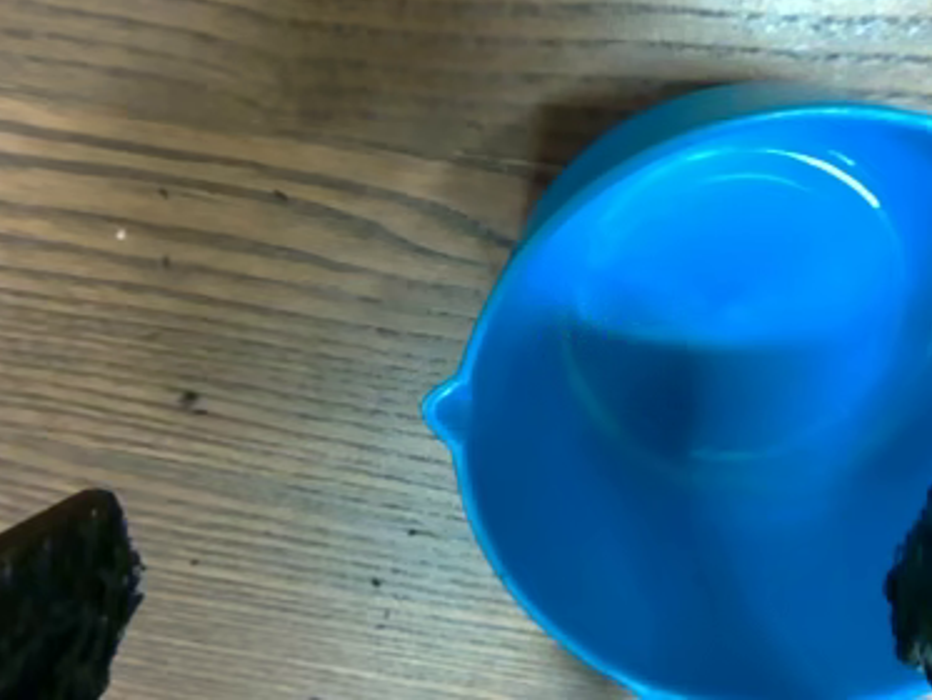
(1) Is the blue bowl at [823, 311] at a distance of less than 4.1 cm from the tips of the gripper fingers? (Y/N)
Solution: N
